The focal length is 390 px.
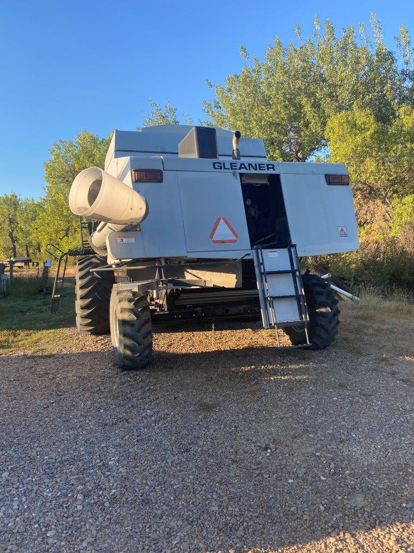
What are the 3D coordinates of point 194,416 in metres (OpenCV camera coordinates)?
(-0.12, 1.32, 3.69)

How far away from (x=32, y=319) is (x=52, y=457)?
6.87 m

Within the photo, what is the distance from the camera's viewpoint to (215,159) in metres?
4.78

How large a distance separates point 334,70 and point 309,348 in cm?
1556

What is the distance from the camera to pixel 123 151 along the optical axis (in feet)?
20.9

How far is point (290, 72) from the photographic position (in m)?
18.4

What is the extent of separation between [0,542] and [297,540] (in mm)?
1595

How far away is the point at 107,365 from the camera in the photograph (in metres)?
5.31

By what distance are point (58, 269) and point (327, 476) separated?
17.3 ft

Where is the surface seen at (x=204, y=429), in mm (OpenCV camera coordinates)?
(-22, 1338, 3433)

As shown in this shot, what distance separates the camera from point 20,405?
160 inches

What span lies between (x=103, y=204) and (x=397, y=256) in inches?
443

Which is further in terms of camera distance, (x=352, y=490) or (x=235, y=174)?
(x=235, y=174)

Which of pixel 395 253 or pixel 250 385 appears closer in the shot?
pixel 250 385

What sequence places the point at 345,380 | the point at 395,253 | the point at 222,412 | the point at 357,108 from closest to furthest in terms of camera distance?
the point at 222,412, the point at 345,380, the point at 395,253, the point at 357,108

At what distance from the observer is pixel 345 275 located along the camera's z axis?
1310cm

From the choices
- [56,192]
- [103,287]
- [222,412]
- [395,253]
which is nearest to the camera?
[222,412]

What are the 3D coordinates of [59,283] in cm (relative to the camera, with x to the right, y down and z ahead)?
(-667, 34, 1772)

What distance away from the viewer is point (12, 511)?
236cm

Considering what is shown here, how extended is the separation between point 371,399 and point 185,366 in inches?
90.4

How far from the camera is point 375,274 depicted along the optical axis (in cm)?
1271

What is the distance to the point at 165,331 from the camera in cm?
730

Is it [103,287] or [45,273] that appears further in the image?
[45,273]
